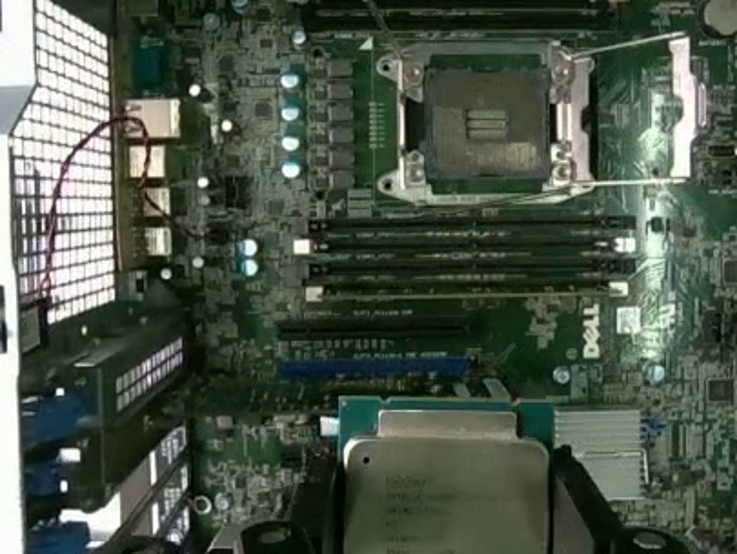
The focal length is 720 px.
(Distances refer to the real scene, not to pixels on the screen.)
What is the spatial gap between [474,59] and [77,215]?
0.187m

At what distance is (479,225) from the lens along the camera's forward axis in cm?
33.9

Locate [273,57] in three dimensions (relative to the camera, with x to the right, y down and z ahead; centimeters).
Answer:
(-4.4, -10.3, 33.5)

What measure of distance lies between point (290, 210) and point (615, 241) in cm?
15.2

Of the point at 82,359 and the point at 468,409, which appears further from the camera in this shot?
the point at 82,359

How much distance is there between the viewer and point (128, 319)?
0.312 metres

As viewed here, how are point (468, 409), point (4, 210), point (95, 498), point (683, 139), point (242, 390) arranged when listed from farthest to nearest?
point (242, 390) → point (683, 139) → point (95, 498) → point (4, 210) → point (468, 409)

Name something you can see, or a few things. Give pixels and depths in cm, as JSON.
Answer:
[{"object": "green motherboard", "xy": [701, 312], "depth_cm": 34.2}]

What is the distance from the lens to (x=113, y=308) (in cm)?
30.6

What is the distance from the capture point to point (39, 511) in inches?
9.38

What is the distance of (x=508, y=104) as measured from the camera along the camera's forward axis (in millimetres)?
332

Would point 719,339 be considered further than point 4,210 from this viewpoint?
Yes

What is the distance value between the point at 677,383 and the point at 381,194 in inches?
6.72

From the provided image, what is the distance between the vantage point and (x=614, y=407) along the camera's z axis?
1.137ft

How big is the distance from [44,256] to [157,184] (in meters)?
0.097

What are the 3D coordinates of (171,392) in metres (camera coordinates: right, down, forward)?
(-0.084, 0.049, 0.317)

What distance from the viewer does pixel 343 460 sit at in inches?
5.89

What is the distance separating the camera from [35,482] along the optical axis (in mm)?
236
